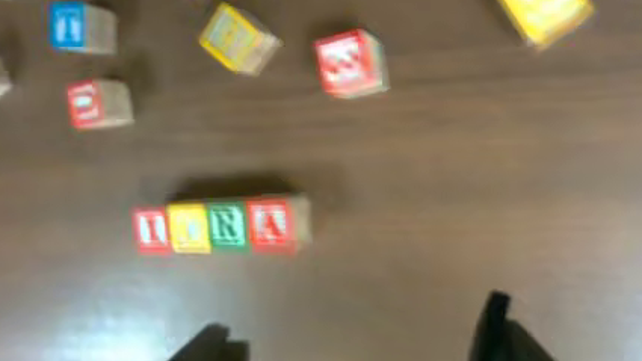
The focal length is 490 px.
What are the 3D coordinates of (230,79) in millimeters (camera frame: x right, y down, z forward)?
(-63, -71, 342)

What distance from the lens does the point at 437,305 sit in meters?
0.310

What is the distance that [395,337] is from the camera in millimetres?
322

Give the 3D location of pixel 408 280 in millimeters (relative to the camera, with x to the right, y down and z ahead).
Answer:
(56, 64, 315)

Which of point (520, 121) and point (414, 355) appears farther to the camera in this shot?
point (414, 355)

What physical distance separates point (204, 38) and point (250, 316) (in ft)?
0.645

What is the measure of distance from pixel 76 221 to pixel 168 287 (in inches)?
3.96

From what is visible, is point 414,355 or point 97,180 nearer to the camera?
point 414,355

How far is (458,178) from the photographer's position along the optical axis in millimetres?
296

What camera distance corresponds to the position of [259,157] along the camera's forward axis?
342 millimetres

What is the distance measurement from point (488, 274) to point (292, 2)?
0.698ft

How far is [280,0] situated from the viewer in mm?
323

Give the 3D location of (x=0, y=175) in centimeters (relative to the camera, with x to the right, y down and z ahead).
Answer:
(-28.1, -0.4, 43.2)

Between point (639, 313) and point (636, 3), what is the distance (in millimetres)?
169

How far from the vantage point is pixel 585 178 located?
271 mm

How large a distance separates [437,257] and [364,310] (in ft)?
0.202

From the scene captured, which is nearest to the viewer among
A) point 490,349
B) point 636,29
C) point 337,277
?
point 490,349

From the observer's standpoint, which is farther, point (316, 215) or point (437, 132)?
point (316, 215)

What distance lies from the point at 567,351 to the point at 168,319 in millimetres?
283

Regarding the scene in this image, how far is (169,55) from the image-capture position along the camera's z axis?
35.7cm

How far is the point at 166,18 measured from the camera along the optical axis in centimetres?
35.5

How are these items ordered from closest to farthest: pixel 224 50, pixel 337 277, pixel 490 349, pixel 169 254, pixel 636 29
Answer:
1. pixel 490 349
2. pixel 636 29
3. pixel 224 50
4. pixel 337 277
5. pixel 169 254

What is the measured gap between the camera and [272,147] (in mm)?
337
